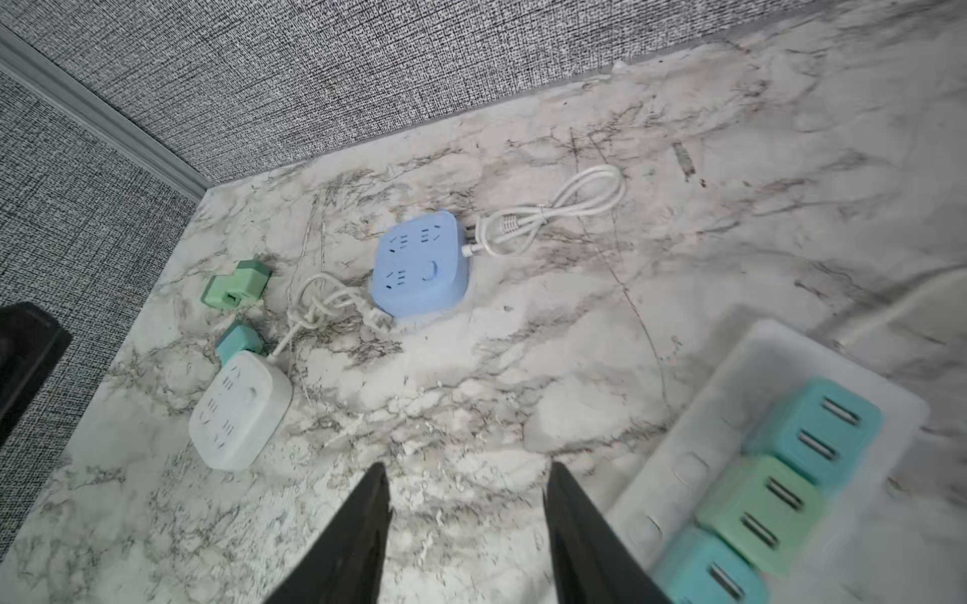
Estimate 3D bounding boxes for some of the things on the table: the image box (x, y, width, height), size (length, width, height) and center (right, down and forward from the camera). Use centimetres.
- blue power strip: [370, 211, 99, 107], [10.1, 10.0, 3.3], [-6.2, -3.4, 35.8] cm

